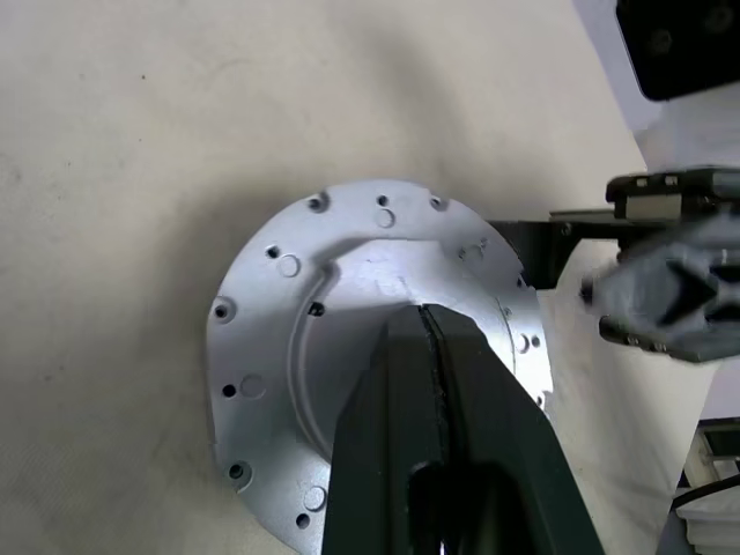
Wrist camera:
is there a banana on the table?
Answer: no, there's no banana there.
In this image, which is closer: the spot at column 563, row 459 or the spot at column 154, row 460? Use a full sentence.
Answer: In the comparison between the spot at column 563, row 459 and the spot at column 154, row 460, the closer to the camera is the spot at column 563, row 459.
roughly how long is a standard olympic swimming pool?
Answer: an olympic swimming pool is 50 metres long.
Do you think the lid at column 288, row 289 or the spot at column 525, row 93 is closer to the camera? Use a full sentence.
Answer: Between the lid at column 288, row 289 and the spot at column 525, row 93, the one closer to the camera is the lid at column 288, row 289.
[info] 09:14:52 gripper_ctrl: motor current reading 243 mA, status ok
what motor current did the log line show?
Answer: 243 mA
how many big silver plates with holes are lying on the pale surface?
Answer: just one
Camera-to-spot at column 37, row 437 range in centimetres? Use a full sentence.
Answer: The image puts the spot at column 37, row 437 at a depth of 9.9 centimetres.
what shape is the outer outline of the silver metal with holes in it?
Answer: it's round, like a circle.
